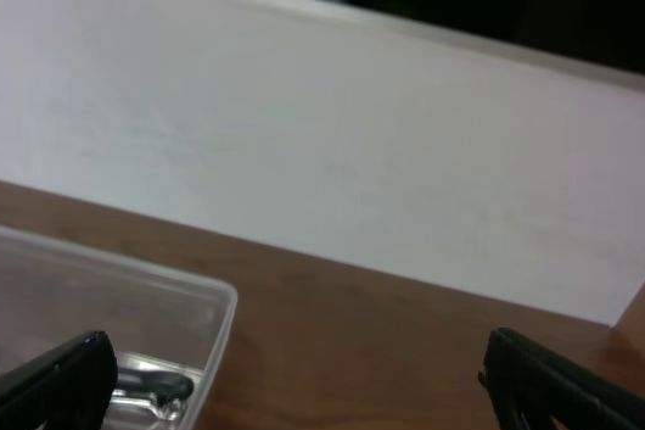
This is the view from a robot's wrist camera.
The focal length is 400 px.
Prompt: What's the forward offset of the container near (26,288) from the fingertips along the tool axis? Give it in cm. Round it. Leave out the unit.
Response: 23

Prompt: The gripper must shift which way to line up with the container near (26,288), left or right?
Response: left

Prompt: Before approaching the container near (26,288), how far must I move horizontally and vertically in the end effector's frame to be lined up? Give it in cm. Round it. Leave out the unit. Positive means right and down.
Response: -25, 14

